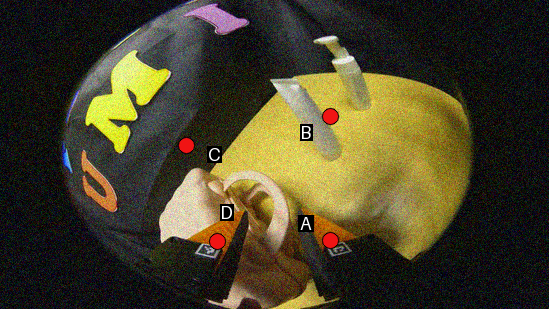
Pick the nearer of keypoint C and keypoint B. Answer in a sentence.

In this photo, of keypoint C and keypoint B, the one closer to the camera is keypoint B.

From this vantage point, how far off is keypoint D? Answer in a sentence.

The range from the camera to keypoint D is 73mm.

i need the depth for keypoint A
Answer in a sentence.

The depth at keypoint A is 75mm.

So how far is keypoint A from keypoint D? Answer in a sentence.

Keypoint A and keypoint D sit about 82mm from each other.

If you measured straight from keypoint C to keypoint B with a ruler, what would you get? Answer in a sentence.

The distance separating keypoint C and keypoint B is roughly 444mm.

